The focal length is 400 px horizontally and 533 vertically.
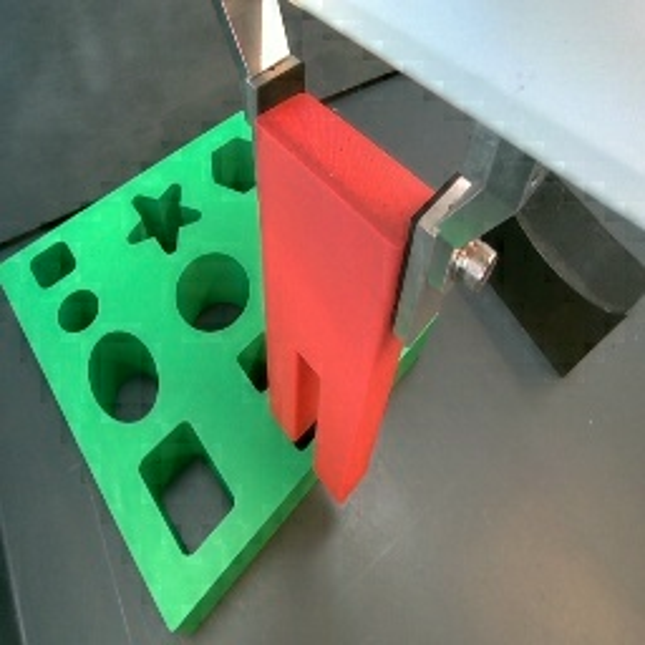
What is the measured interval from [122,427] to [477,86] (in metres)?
0.239

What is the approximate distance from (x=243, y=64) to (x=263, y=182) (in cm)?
3.0

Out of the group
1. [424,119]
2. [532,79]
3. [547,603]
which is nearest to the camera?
[532,79]

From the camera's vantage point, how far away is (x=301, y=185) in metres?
0.129

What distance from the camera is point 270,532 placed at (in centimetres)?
25.4

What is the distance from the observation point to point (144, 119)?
0.377 meters

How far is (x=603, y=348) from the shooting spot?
352 mm

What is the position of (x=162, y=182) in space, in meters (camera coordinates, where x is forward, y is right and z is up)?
(0.323, -0.125, 0.088)

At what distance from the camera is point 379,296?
0.400 ft

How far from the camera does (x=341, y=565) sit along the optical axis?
264 millimetres

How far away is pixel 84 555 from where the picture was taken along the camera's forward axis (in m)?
0.253

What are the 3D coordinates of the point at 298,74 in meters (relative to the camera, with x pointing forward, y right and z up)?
(0.141, -0.006, 0.067)

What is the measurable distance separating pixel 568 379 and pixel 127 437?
347 millimetres

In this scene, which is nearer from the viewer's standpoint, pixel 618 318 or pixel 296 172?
pixel 296 172

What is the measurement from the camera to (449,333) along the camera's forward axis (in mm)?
346

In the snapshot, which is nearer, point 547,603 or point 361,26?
point 361,26

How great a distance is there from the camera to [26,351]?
307 millimetres

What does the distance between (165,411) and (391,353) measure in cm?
16.0

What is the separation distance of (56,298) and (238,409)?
0.471 ft

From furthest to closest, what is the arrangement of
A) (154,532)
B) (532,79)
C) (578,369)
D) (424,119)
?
(424,119), (578,369), (154,532), (532,79)

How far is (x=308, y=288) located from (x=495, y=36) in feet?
0.315

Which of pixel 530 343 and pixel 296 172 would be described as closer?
pixel 296 172

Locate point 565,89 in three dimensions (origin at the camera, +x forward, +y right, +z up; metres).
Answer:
(0.060, 0.039, 0.027)
